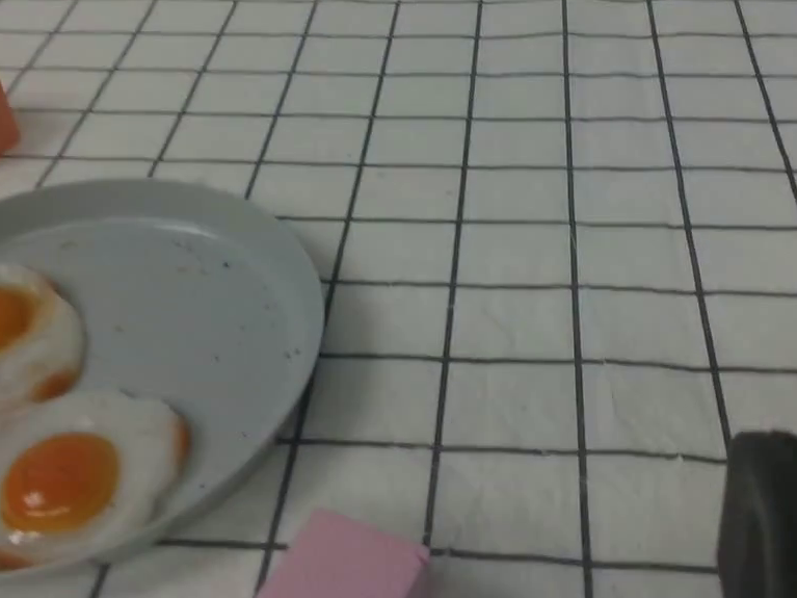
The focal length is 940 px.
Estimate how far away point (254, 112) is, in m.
0.47
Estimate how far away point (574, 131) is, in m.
0.45
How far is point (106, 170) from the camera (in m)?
0.43
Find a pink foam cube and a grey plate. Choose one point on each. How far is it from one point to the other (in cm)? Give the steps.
Pink foam cube: pixel (348, 582), depth: about 24.0 cm
Grey plate: pixel (186, 276), depth: about 37.7 cm
Difference in the image plane: about 10.9 cm
Depth difference = 37.7 - 24.0 = 13.7 cm
Straight-line distance = sqrt(difference in the image plane^2 + depth difference^2) = sqrt(10.9^2 + 13.7^2) = 17.5 cm
